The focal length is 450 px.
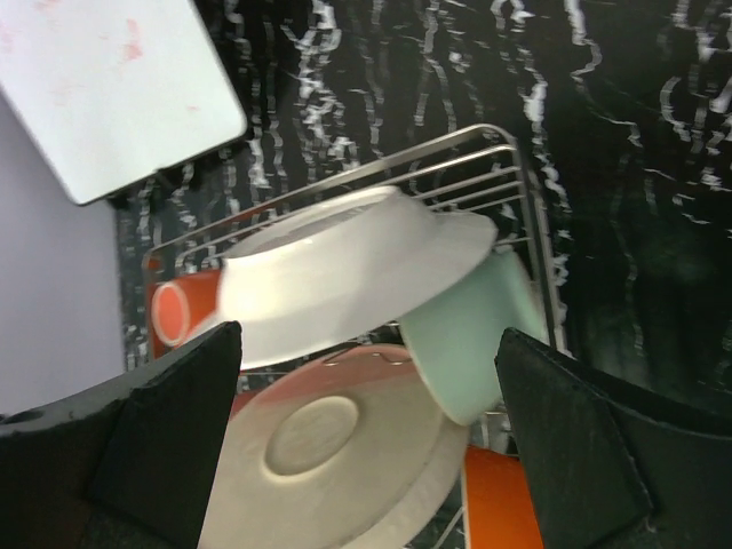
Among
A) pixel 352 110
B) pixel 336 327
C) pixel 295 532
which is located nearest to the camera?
pixel 336 327

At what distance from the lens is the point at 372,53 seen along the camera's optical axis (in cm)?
42.0

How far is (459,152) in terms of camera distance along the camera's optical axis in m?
0.367

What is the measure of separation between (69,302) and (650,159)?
84.5 centimetres

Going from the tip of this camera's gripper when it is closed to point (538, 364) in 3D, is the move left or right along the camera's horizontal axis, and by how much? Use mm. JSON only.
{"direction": "right", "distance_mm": 44}

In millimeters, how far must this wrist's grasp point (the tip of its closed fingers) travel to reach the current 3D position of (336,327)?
52

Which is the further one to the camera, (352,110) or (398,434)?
(352,110)

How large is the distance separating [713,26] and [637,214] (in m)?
0.114

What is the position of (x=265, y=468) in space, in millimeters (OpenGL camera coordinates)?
(-68, -122, -289)

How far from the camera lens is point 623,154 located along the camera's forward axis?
0.293m

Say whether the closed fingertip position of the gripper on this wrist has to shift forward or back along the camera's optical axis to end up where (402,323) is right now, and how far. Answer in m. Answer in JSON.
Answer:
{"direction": "forward", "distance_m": 0.076}

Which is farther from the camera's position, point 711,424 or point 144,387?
point 144,387

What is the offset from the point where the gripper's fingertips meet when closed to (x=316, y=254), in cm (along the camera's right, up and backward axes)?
(-2.5, 3.2, -7.5)

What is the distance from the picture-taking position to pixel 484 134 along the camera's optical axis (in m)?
0.353

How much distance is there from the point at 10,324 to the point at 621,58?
0.856m

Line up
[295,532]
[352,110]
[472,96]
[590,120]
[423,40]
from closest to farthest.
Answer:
[295,532] → [590,120] → [472,96] → [423,40] → [352,110]

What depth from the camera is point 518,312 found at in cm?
23.5

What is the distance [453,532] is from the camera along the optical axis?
37.0 cm

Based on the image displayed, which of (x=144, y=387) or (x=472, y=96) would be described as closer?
(x=144, y=387)

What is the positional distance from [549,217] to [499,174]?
0.052 metres

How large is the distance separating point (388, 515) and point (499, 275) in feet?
0.440

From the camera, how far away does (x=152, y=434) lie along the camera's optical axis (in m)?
0.092

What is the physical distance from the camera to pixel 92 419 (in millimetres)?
76

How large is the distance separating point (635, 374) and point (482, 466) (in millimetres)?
124

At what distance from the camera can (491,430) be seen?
0.353 meters

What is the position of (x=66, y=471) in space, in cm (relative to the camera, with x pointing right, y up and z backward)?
(-4.6, -2.9, -6.7)

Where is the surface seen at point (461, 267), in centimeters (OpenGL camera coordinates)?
(4.4, 0.6, -21.8)
